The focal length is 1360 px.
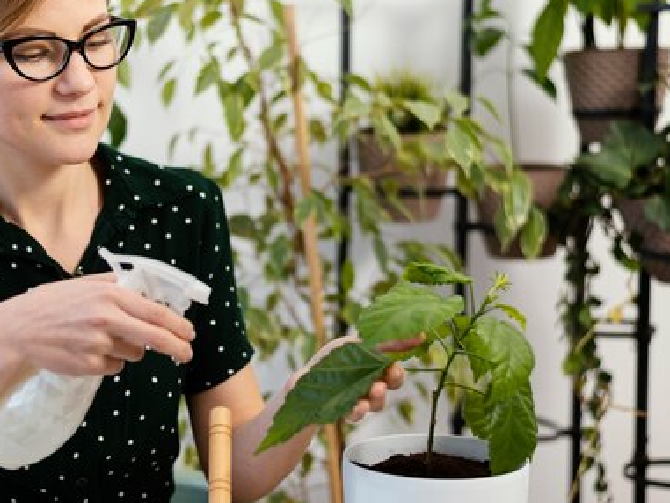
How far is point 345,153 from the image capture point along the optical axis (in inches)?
99.4

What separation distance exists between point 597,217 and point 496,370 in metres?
1.49

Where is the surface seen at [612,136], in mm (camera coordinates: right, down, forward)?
(478, -199, 2363)

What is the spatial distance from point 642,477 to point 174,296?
65.2 inches

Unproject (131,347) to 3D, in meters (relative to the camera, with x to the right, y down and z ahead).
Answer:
(-0.15, 0.07, 1.00)

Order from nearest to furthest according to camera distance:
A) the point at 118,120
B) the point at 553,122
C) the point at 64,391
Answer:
the point at 64,391 < the point at 118,120 < the point at 553,122

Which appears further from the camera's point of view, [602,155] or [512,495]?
[602,155]

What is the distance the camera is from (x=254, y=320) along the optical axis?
2346 mm

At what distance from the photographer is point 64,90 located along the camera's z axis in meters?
1.39

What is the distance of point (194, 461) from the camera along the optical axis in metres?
2.43

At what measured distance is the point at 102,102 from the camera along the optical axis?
1428mm

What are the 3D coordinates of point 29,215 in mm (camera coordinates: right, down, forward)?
(-349, -41, 1533)

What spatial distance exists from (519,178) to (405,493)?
4.25 feet

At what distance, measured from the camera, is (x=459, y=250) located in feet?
8.50

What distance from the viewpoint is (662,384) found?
9.02ft

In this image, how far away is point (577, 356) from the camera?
2.48 m

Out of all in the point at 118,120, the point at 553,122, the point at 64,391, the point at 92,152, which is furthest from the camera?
the point at 553,122

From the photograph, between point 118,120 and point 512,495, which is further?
point 118,120

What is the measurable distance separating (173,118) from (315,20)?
1.11 feet

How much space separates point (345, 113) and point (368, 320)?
49.5 inches

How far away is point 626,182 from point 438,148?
32cm

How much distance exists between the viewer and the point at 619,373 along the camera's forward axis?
2.75 meters

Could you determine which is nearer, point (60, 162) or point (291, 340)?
point (60, 162)
